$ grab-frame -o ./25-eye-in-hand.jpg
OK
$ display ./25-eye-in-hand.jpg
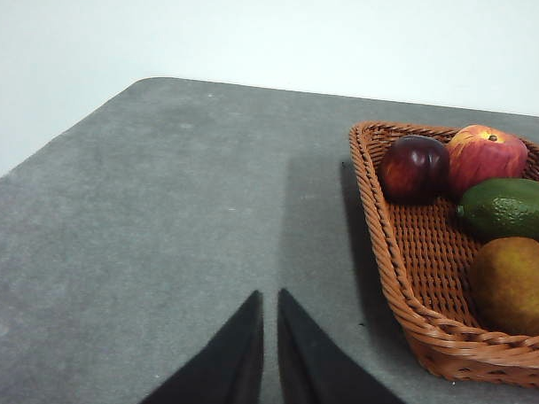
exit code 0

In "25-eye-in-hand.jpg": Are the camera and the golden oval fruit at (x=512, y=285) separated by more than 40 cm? No
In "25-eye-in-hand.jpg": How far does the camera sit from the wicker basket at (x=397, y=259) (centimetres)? 23.5 cm
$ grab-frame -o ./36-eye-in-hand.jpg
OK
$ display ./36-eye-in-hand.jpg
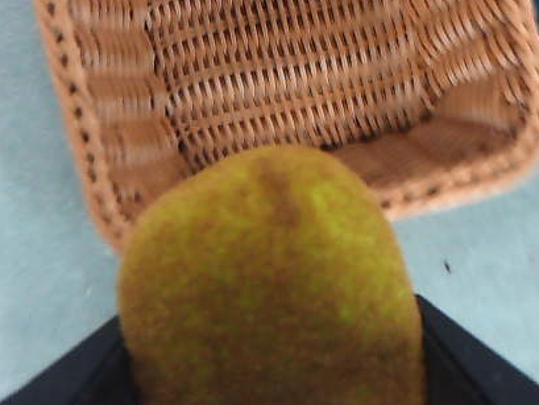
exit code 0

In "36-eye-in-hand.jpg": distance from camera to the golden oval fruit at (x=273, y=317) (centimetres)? 9.3 cm
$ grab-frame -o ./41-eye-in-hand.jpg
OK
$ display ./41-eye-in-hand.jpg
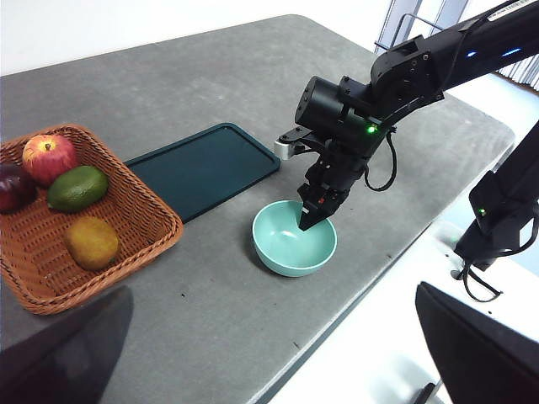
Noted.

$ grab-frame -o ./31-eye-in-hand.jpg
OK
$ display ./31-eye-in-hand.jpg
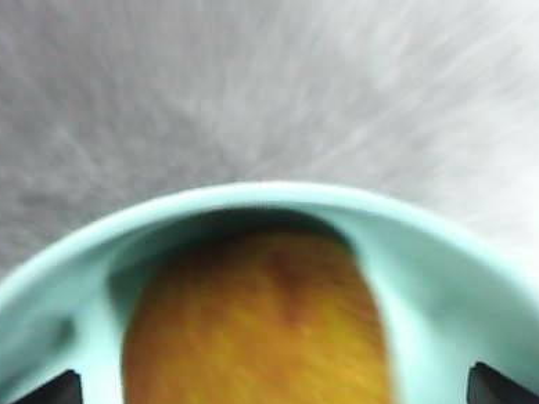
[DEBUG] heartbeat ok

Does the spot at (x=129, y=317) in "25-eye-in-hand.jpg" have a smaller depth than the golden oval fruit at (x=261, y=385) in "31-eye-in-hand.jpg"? No
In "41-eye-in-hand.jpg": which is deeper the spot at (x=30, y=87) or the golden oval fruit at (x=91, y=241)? The spot at (x=30, y=87)
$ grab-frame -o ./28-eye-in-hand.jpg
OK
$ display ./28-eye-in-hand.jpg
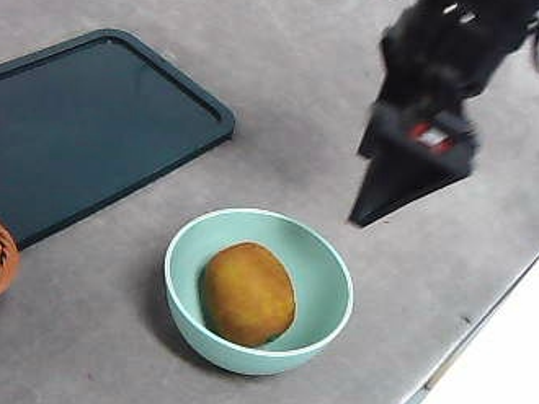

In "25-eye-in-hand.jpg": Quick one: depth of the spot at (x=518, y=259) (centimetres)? 25.2 cm
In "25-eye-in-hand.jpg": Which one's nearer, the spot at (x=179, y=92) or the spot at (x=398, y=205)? The spot at (x=398, y=205)
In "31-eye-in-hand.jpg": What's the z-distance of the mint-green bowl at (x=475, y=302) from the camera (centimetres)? 15.4 cm
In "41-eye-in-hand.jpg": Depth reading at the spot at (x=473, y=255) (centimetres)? 60.3 cm
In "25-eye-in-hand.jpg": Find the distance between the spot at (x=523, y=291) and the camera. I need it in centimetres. 23.9 cm
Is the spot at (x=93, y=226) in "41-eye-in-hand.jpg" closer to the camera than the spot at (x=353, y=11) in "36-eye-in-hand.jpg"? No
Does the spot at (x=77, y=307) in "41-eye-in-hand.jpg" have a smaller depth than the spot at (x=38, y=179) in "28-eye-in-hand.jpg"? Yes
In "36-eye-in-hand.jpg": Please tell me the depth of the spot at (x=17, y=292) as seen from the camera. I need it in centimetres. 30.9 cm
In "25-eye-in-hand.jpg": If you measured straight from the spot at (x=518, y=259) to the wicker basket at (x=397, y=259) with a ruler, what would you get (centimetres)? 8.3 cm
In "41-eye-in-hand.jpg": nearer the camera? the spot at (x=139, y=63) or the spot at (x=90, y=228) The spot at (x=90, y=228)
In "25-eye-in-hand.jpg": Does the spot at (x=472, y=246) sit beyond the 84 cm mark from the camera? No
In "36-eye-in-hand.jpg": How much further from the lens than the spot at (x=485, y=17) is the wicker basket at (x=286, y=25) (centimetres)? 4.4 cm
